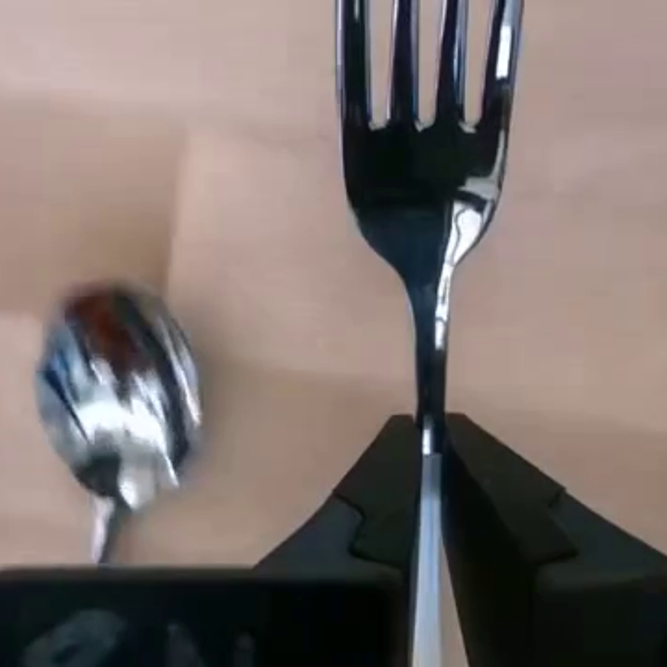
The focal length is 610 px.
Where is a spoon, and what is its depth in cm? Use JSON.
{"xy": [119, 397], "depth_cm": 11.4}
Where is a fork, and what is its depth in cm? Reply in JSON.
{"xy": [423, 176], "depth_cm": 9.4}
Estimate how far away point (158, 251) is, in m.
0.129
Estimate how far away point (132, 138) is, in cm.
12.5
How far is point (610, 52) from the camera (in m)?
0.123
